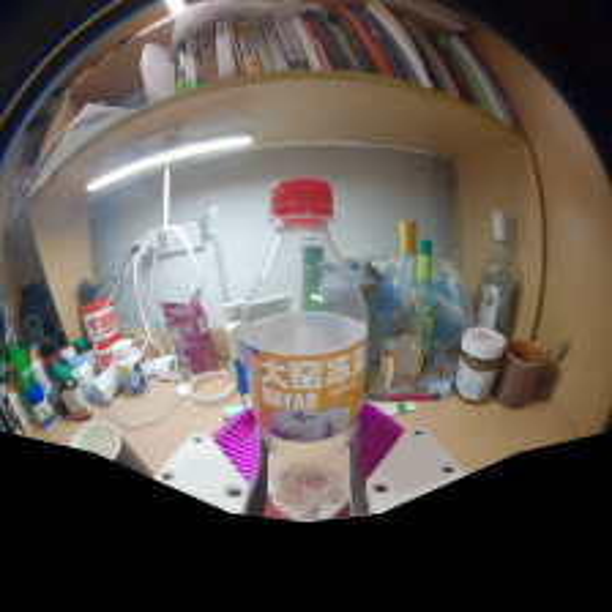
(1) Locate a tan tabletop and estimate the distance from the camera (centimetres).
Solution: column 465, row 427, 26.5 cm
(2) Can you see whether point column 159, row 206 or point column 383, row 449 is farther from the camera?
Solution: Point column 159, row 206
